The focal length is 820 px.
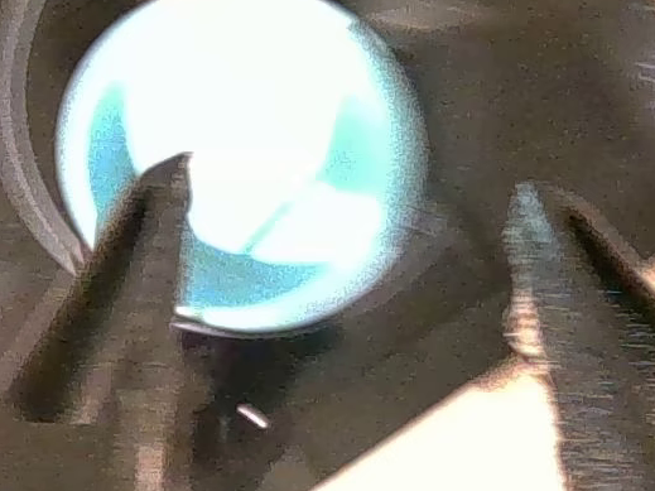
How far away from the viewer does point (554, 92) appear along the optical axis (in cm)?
36.2

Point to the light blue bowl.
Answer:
(250, 124)

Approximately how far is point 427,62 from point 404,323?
0.113 m

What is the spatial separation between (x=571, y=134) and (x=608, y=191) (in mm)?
29

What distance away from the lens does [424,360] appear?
343 mm

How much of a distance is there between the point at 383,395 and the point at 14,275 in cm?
16.2

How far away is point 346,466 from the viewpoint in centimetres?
33.6

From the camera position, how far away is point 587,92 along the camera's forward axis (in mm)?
364

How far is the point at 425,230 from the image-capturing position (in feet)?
1.143

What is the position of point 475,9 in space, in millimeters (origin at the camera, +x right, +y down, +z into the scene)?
(64, -104, 361)

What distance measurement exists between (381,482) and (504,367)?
2.71 inches

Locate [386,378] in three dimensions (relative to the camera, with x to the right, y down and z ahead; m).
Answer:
(0.024, 0.054, 0.341)

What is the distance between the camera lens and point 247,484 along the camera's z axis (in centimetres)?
33.3

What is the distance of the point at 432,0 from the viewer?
359 mm

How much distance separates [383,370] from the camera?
341 mm
